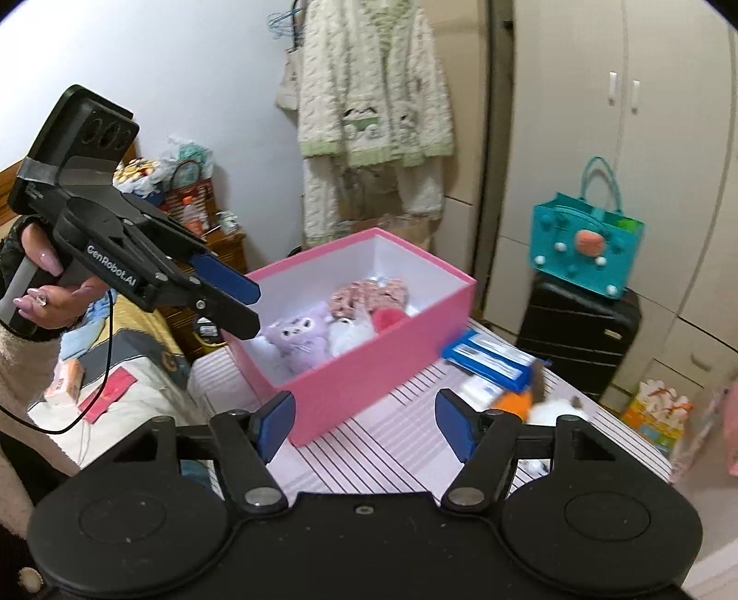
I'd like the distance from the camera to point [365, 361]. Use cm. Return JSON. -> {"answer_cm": 34.4}
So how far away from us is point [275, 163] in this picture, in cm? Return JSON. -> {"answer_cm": 145.8}
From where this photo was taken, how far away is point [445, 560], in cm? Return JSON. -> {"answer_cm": 4.4}
